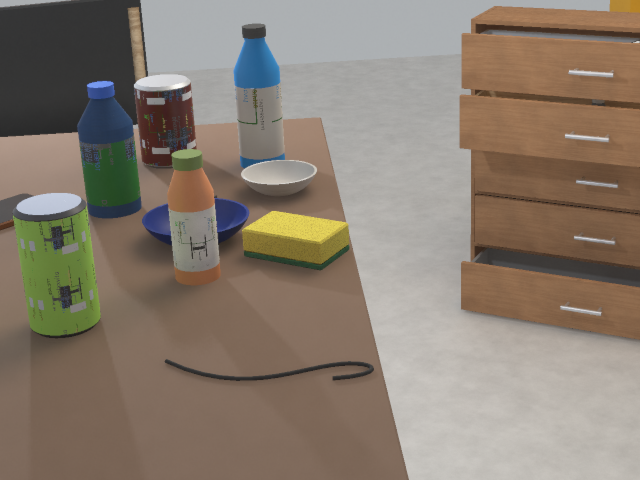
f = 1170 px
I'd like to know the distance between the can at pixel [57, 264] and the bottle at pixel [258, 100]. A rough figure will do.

0.5 m.

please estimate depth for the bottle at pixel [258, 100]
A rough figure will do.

1.5 m.

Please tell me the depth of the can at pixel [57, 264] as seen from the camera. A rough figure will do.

1.1 m.

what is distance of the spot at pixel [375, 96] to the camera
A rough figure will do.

5.2 m.

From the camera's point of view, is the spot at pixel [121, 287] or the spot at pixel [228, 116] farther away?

The spot at pixel [228, 116].

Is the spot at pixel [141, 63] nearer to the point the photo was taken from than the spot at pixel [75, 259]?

No.

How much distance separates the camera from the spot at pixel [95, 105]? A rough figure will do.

1.3 m.

